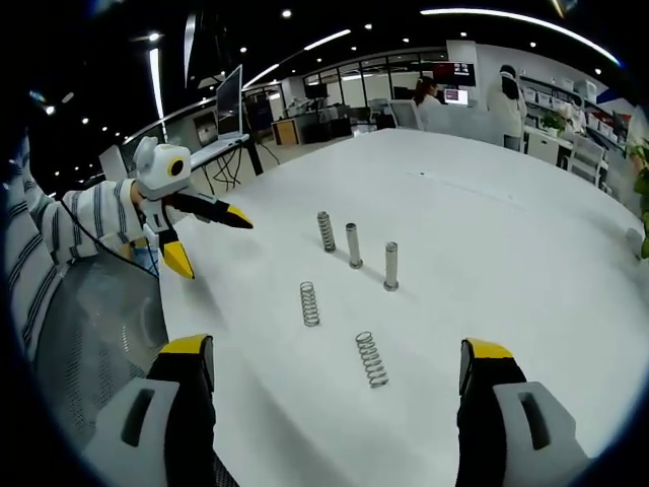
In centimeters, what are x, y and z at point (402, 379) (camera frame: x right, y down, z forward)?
(5.8, 11.2, 15.1)

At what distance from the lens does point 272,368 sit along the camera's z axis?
17.7cm

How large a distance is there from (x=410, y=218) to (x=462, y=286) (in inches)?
6.03

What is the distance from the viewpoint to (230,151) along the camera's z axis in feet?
1.855

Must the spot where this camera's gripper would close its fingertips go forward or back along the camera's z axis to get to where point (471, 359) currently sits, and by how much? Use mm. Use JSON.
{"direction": "back", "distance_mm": 50}

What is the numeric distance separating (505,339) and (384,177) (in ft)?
1.406

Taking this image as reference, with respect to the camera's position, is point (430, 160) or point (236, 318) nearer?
point (236, 318)

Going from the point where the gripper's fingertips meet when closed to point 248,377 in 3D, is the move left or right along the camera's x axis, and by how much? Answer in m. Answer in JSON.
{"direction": "left", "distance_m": 0.086}

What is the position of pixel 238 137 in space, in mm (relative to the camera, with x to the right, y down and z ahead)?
(-294, -344, 561)

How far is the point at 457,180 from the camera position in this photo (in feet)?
1.391

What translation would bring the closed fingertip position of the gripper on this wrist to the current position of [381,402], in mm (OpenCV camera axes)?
(36, 64, 14)

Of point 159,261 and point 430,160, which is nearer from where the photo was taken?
point 159,261

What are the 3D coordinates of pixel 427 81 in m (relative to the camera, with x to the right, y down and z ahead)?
(0.971, -1.713, 1.560)

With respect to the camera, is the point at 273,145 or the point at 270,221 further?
the point at 273,145

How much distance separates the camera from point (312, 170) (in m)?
0.606

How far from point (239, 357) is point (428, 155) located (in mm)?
694

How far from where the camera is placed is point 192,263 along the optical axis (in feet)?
1.120

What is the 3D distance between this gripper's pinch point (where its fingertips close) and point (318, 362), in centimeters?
7.1

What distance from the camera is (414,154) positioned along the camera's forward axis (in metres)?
0.607

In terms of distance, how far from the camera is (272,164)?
3.427 metres

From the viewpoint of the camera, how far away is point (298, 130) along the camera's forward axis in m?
4.253

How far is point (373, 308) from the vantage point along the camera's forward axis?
0.706 feet

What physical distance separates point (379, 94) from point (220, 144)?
17.234ft

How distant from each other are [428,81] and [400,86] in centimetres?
334.4

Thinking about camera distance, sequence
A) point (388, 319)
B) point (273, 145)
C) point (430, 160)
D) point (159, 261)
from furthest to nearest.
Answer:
point (273, 145)
point (430, 160)
point (159, 261)
point (388, 319)

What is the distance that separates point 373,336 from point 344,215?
22.9 centimetres

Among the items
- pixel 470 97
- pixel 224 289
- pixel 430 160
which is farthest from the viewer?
pixel 470 97
